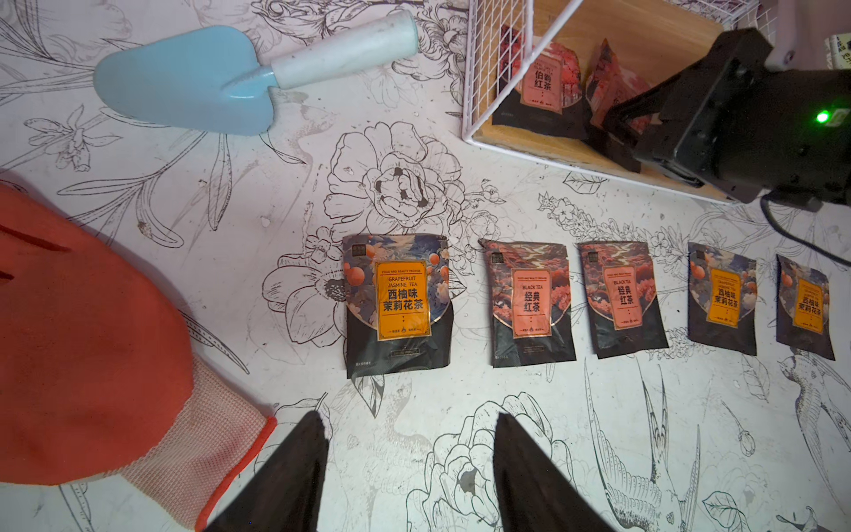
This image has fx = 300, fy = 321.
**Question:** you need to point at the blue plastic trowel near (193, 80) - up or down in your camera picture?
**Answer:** up

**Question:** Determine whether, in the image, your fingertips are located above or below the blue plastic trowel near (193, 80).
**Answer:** below

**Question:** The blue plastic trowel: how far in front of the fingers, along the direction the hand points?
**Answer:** about 6.2 inches

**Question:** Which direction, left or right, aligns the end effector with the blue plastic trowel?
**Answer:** left

